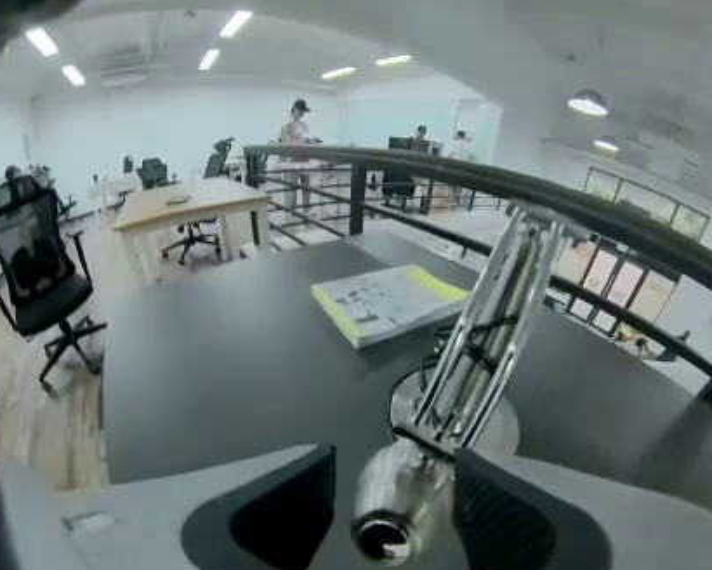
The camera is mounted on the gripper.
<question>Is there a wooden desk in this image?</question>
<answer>Yes.</answer>
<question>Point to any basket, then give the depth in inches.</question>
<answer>No basket in view, so I can't say.</answer>
